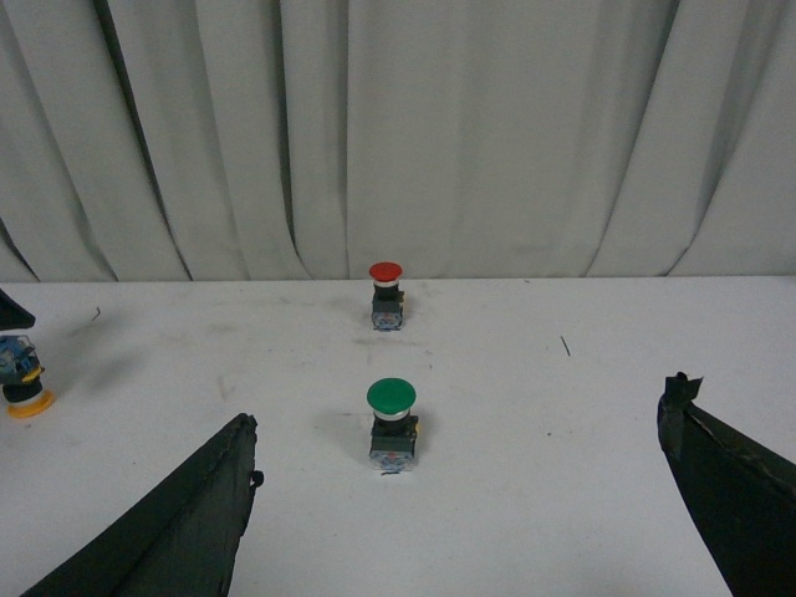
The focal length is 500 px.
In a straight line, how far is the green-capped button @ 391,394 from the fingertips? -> 29cm
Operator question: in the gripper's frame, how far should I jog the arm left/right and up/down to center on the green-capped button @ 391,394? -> 1cm to the left / 19cm down
